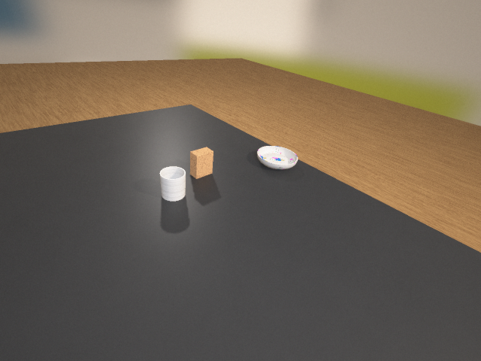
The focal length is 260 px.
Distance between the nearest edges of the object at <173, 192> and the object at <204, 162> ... 5cm
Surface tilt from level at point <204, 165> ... 90°
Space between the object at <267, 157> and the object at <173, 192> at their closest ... 24cm
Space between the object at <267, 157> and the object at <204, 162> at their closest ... 14cm
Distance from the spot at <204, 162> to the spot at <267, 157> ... 21cm
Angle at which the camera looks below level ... 33°
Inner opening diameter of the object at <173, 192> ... 5cm
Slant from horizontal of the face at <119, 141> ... 0°
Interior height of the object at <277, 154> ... 2cm
